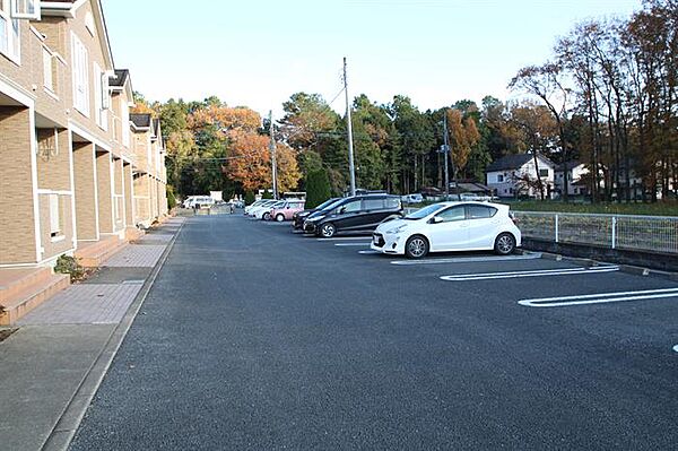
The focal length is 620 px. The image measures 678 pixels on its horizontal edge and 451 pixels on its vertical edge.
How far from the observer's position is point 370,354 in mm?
6590

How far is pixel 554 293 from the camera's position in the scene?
10.4m

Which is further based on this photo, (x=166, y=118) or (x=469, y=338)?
(x=166, y=118)

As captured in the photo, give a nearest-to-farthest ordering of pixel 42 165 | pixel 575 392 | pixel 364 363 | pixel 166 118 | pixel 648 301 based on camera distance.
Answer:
pixel 575 392, pixel 364 363, pixel 648 301, pixel 42 165, pixel 166 118

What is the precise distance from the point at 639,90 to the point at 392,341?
4545cm

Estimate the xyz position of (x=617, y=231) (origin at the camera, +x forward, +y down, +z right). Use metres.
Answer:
(14.27, 0.13, 6.38)

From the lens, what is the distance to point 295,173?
74.9 metres

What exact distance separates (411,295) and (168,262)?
8.48m

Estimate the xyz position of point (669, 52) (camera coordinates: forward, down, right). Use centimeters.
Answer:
(3838, -1065, 2036)

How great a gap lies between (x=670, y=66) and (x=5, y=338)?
1591 inches

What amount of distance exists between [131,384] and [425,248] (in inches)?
447

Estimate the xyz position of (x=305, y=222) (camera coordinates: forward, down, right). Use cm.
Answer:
(2694, -15, -144)

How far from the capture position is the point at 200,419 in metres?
4.76

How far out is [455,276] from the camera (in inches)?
499

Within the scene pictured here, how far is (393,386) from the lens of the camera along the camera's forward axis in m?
5.49

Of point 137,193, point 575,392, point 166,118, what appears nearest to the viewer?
point 575,392

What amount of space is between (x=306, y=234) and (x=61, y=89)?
47.6 ft

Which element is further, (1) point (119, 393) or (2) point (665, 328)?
(2) point (665, 328)

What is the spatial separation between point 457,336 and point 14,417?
468 centimetres

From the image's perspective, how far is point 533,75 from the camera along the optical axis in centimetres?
5331

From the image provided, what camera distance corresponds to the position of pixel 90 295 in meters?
10.7

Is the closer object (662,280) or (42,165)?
(662,280)

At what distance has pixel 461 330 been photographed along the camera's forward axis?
25.2 feet
